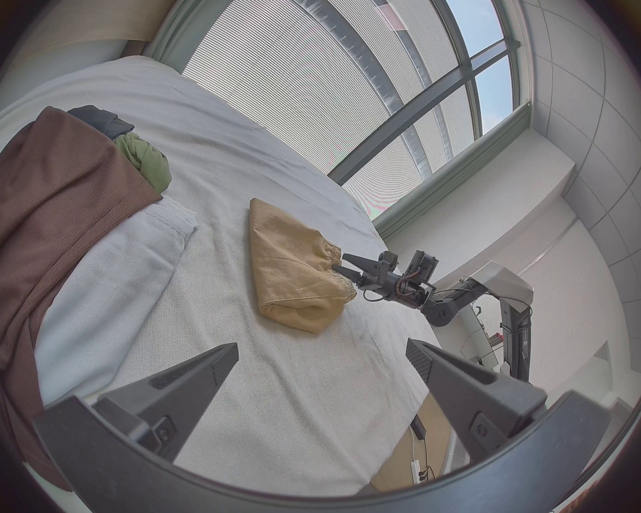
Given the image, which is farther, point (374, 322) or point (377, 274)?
point (374, 322)

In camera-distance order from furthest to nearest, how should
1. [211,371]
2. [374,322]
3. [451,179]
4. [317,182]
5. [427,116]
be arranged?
[451,179] → [427,116] → [317,182] → [374,322] → [211,371]

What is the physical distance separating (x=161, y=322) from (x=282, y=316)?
6.55 inches

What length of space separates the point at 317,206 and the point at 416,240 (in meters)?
1.726

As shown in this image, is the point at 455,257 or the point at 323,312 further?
the point at 455,257

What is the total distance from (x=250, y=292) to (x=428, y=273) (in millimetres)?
342

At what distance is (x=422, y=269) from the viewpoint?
13.53 inches

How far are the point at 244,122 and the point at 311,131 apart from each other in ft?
2.060

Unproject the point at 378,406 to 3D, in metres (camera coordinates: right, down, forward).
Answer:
(0.122, 0.316, 0.305)

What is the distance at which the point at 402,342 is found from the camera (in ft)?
1.861

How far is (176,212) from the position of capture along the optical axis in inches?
8.30

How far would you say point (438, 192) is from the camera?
1.746 m

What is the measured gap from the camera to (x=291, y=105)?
0.956 metres

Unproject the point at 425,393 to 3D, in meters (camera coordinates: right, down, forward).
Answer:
(0.369, 0.484, 0.487)

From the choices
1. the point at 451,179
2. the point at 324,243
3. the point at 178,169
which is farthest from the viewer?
the point at 451,179

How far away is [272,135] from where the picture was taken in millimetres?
908

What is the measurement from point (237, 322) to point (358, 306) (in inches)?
13.67

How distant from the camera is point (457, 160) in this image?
1.457 meters

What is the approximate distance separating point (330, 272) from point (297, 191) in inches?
14.88

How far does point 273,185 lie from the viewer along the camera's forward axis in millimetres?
524

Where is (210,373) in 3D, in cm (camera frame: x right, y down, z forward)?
(-4.8, 5.2, 6.4)

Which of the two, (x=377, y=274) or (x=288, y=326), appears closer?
(x=288, y=326)

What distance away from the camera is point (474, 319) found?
168.5cm
